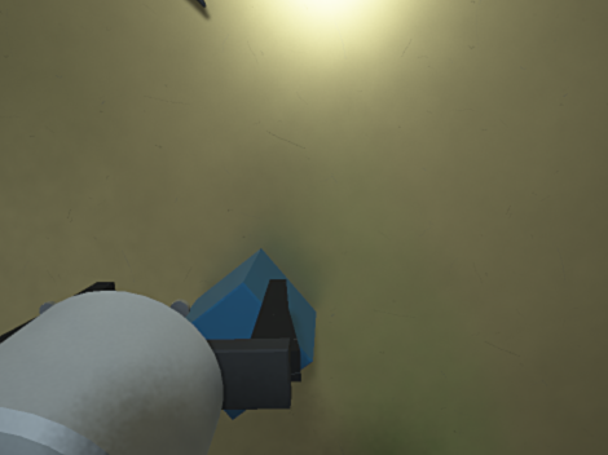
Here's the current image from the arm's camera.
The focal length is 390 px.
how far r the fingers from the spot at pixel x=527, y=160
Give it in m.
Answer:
That's about 0.200 m.
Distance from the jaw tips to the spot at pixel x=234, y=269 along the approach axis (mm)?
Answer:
Something like 82 mm.
